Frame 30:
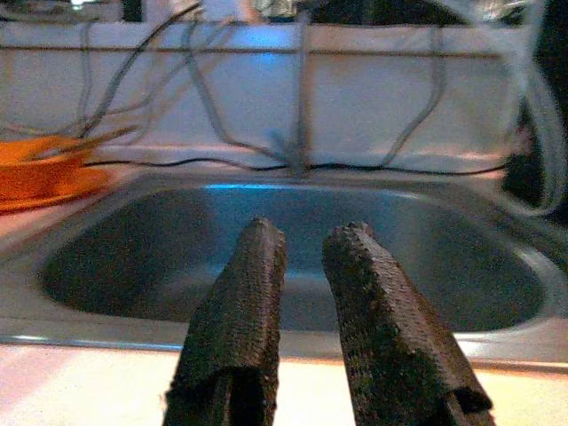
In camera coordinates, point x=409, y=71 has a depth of 56.6 centimetres.
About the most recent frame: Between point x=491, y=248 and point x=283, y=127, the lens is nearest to point x=491, y=248.
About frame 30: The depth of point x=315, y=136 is 62.1 centimetres.
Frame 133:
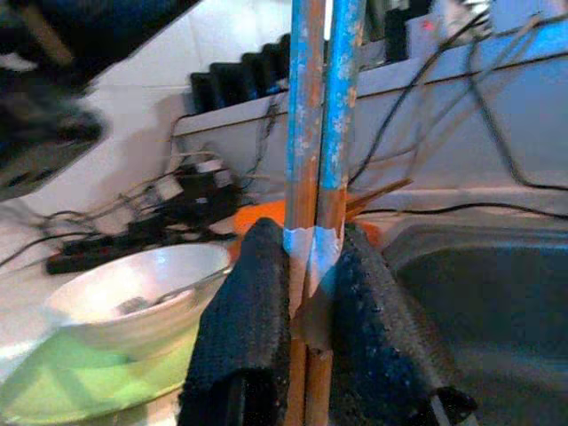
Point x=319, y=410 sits 8.8 centimetres from the camera.
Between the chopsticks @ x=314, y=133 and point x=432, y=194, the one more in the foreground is the chopsticks @ x=314, y=133.
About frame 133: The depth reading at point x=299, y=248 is 8.0 centimetres.
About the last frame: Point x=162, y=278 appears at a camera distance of 37.7 centimetres.
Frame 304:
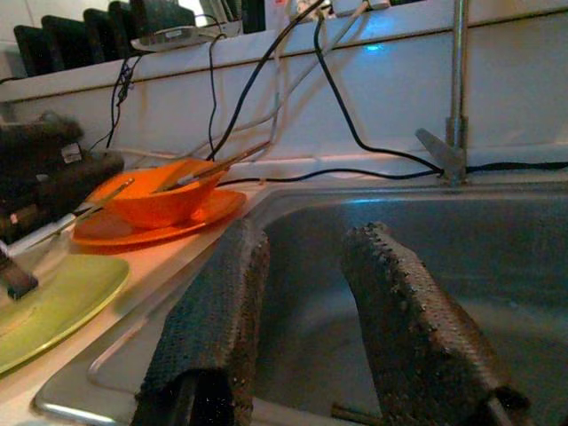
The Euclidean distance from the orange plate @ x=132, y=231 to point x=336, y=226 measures 27.2 centimetres.
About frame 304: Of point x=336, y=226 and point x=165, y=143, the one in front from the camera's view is point x=336, y=226.
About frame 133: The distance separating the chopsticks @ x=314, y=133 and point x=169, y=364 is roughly 29.0 centimetres.
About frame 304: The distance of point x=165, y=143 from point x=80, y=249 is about 29.3 centimetres.
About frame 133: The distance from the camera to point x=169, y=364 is 30.3 centimetres.
